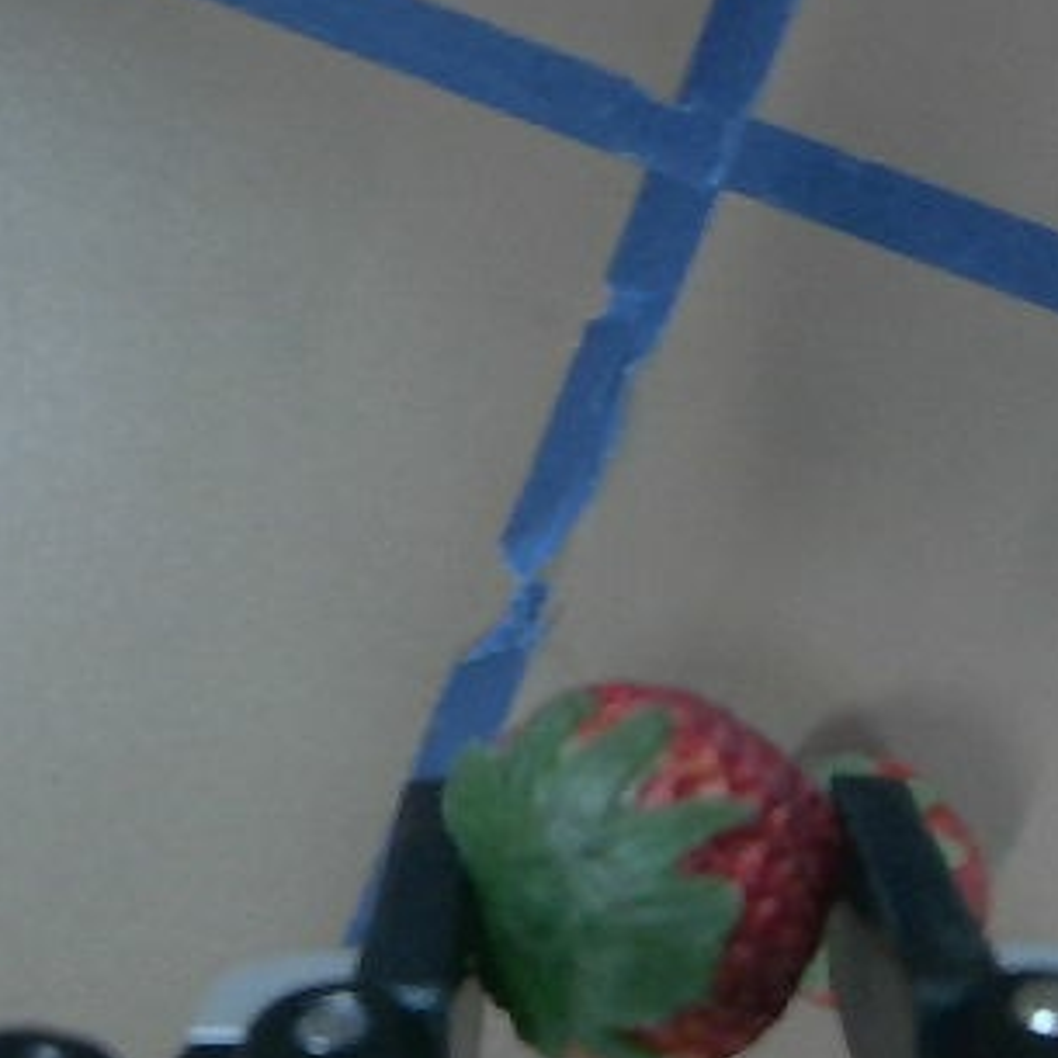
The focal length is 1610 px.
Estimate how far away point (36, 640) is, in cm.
22.0
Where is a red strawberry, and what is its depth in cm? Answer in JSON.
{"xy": [650, 855], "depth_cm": 12.3}
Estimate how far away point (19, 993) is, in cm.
23.3
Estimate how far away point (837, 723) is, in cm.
22.0
